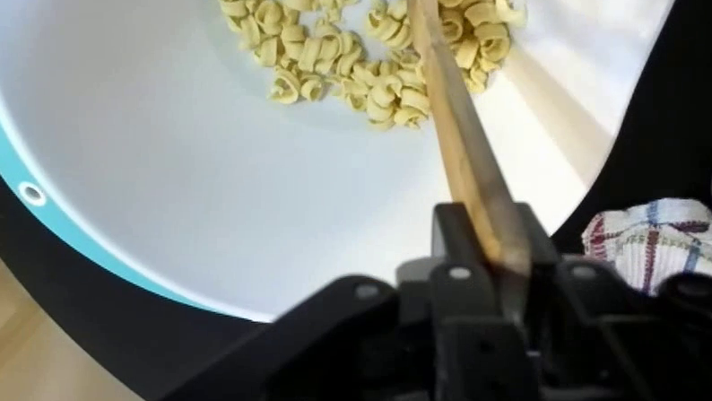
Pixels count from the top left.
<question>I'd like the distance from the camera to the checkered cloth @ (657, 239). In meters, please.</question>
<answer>0.492 meters</answer>
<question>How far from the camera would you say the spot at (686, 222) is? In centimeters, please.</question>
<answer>47.9 centimeters</answer>
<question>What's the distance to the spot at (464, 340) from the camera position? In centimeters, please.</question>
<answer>9.9 centimeters</answer>
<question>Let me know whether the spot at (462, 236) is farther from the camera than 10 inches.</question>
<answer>no</answer>
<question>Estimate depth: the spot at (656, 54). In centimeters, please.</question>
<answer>42.0 centimeters</answer>
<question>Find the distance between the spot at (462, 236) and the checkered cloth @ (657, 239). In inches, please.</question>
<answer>15.6 inches</answer>
